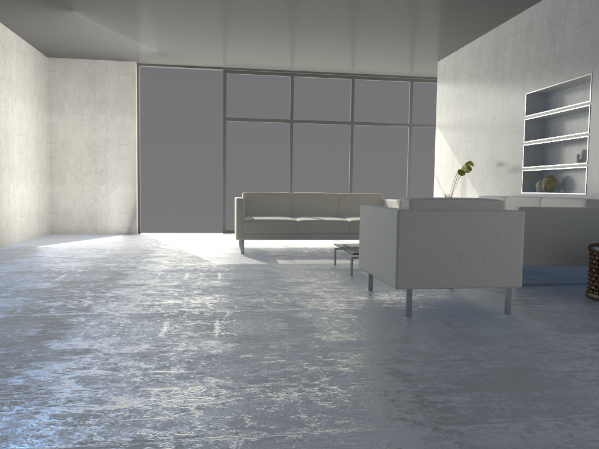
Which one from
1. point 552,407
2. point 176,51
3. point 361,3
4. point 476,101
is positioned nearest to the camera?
point 552,407

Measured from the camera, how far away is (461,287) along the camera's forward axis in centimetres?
290

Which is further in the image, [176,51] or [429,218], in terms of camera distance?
[176,51]

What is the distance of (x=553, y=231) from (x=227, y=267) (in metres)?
2.63

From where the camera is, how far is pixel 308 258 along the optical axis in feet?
17.1

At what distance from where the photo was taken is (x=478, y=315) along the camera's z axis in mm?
2932

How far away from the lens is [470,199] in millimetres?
2952

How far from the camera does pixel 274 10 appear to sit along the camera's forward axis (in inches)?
206

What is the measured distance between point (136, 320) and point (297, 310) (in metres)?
0.89

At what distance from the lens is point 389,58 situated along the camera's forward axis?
23.2 feet

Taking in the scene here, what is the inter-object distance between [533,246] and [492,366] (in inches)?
79.4

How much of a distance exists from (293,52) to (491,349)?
544cm

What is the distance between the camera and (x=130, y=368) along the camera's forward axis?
2.00 m

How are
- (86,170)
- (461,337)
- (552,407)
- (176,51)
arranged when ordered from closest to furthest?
(552,407)
(461,337)
(176,51)
(86,170)

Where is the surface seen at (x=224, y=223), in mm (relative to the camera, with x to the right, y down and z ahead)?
(-1157, -23, 7987)

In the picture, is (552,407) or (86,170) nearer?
(552,407)

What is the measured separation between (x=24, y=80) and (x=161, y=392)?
19.8 feet

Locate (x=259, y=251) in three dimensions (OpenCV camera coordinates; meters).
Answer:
(-0.44, 0.30, 5.75)

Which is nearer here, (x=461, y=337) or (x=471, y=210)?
(x=461, y=337)

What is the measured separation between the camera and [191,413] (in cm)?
161

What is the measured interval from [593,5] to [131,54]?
5.52 metres

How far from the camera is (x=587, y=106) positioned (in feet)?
14.0

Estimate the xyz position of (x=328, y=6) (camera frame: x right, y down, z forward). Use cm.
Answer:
(28, -215, 511)
